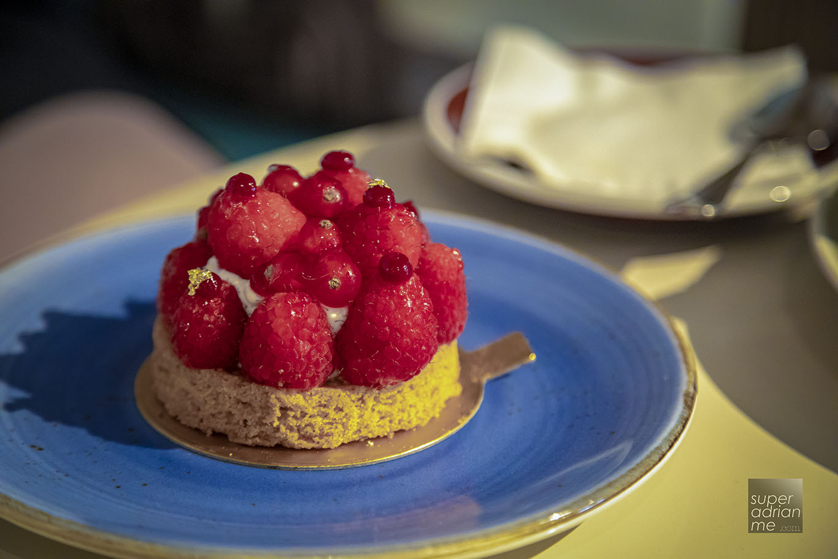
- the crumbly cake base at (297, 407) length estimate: 71 mm
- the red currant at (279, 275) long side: 14 mm
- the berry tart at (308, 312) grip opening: 73 mm
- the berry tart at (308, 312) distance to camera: 275 mm
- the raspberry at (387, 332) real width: 21 mm
